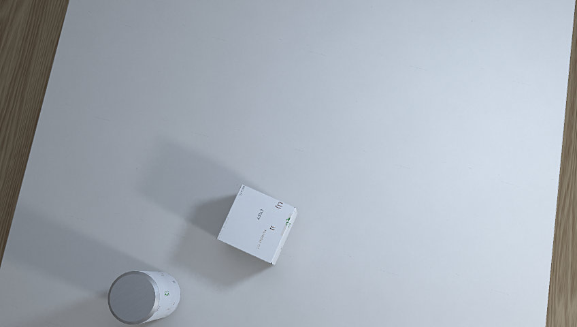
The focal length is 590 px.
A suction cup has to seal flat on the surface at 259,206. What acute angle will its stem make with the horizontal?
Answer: 90 degrees.
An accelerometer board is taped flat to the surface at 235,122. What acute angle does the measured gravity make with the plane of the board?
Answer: 90 degrees.
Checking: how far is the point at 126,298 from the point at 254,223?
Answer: 0.189 metres.
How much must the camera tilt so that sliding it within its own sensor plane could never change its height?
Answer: 11 degrees.
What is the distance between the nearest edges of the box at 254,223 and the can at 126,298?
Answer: 0.089 metres.
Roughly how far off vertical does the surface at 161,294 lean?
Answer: 2 degrees.
